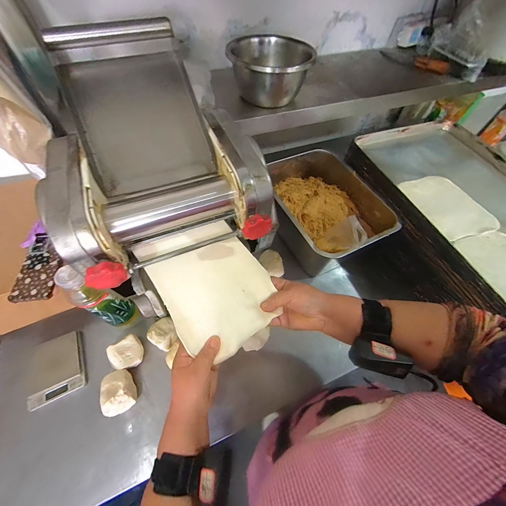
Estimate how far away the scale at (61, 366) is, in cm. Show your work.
Edges: (80, 331), (28, 410)
Real size ≈ 20.0 cm
Apparent size = √((80 - 28)² + (410 - 331)²) = 95 px
Focal length ≈ 230 px
Distance = focal length · real size / apparent size = 230 · 20.0 / 95 = 48.4 cm
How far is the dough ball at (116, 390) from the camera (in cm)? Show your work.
Edges: (116, 370), (116, 416)
Real size ≈ 9.4 cm
Apparent size = 416 - 370 = 46 px
Distance = focal length · real size / apparent size = 230 · 9.4 / 46 = 47.0 cm
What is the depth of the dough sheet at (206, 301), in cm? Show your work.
Edges: (184, 231), (248, 350)
Real size ≈ 21.9 cm
Apparent size = √((248 - 184)² + (350 - 231)²) = 135 px
Distance = focal length · real size / apparent size = 230 · 21.9 / 135 = 37.3 cm
